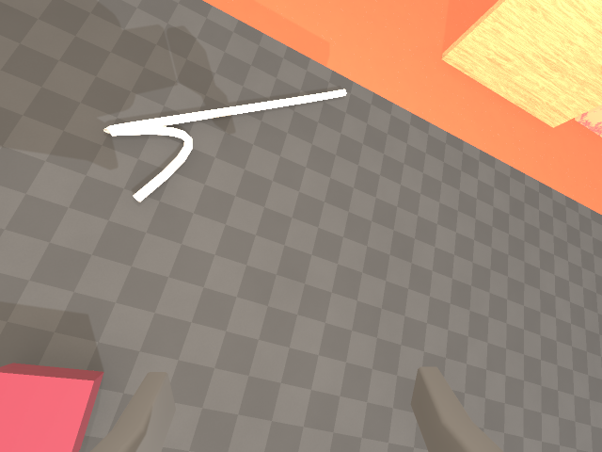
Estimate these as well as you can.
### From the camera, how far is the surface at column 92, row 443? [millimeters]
Around 161mm.

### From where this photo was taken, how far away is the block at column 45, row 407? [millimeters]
Around 139mm.

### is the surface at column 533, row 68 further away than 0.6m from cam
Yes.

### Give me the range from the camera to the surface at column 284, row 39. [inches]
Around 47.2in.

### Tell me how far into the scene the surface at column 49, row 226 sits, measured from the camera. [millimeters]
Around 177mm.

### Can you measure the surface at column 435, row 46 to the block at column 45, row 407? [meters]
Around 1.810m.

